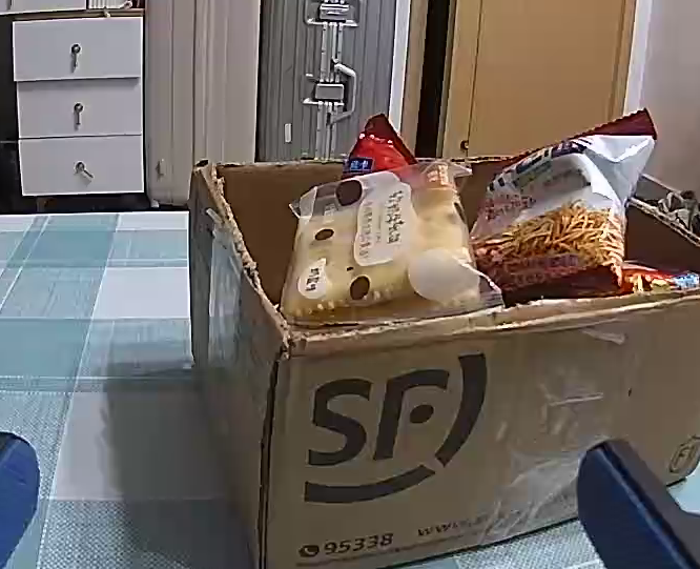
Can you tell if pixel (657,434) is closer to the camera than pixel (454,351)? no
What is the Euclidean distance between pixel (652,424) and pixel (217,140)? 214.3 centimeters
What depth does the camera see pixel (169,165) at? 225.7 centimeters
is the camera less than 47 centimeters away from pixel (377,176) yes
